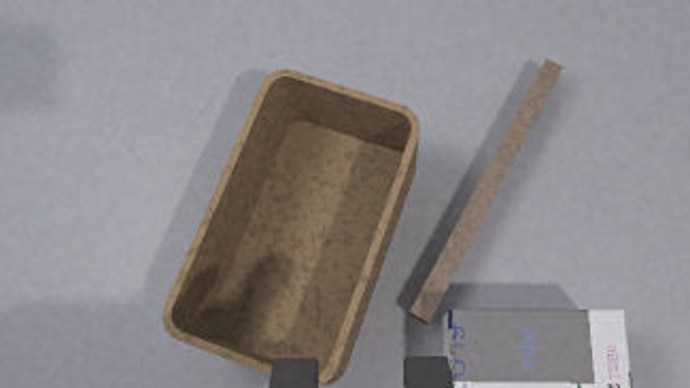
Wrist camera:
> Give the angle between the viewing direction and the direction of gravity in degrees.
15
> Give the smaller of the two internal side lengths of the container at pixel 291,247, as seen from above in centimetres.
6.1
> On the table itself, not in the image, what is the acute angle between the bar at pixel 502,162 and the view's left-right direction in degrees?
60
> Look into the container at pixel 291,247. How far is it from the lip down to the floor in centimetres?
5.3
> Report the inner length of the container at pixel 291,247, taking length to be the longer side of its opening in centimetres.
10.6
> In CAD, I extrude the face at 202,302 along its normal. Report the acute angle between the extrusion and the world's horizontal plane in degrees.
0
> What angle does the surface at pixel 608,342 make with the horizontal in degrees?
0
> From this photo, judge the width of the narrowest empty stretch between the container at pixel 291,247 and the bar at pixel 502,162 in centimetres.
1.8
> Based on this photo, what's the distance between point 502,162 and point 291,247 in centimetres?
10.2
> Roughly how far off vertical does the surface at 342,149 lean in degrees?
90
